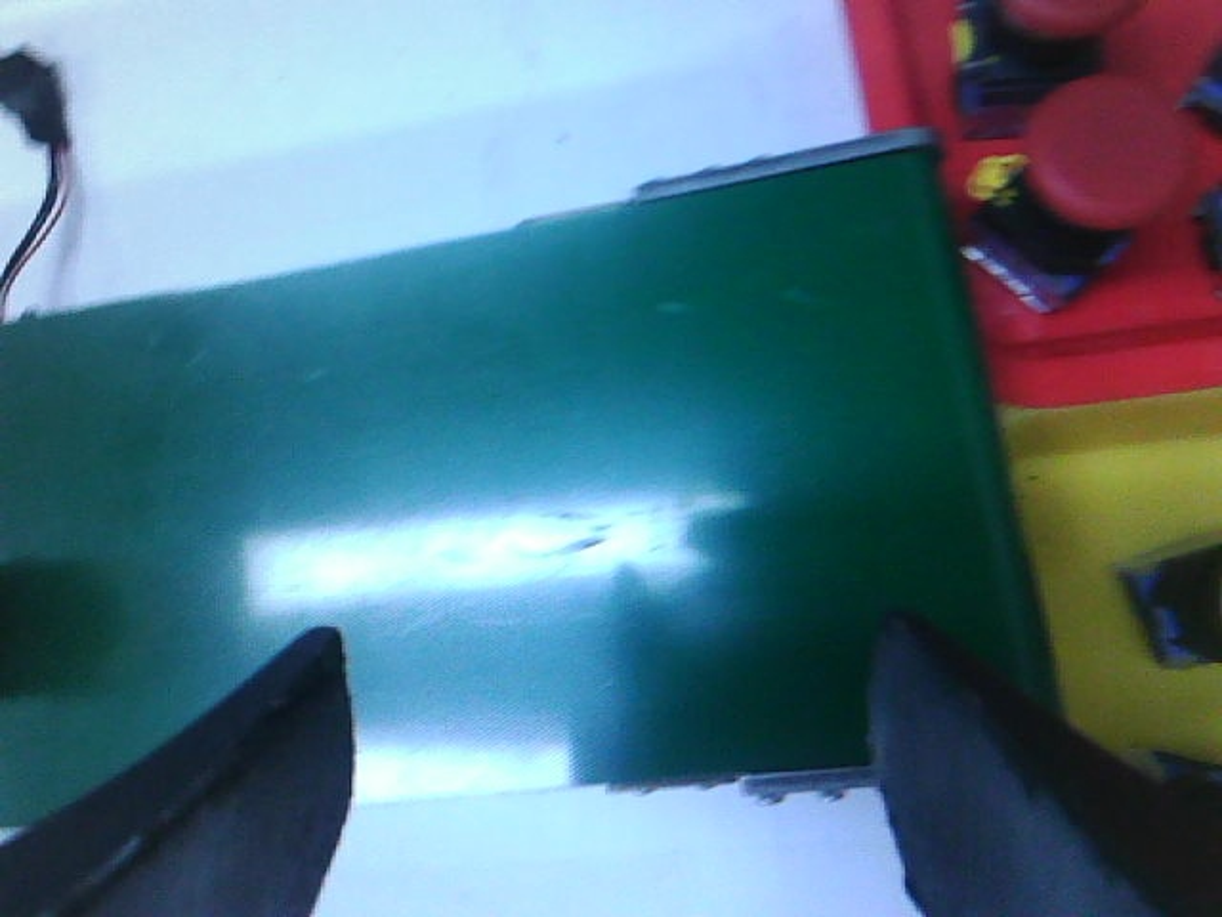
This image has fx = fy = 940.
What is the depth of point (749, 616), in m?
0.233
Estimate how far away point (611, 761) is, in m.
0.234
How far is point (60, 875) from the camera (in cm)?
6.5
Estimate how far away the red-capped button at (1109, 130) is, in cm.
22.4
